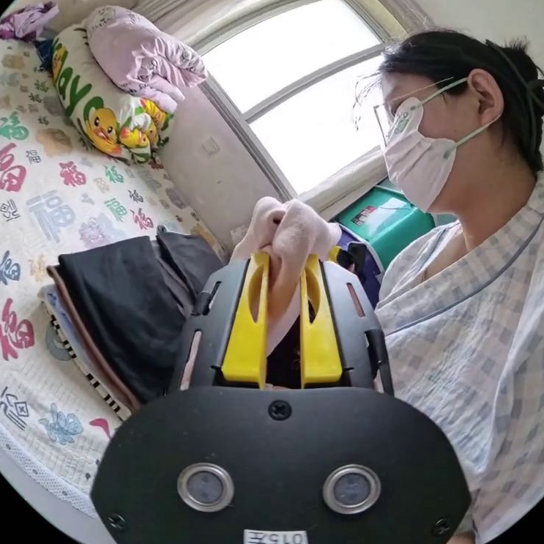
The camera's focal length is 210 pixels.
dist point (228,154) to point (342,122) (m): 0.843
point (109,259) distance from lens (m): 0.388
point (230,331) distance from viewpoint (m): 0.079
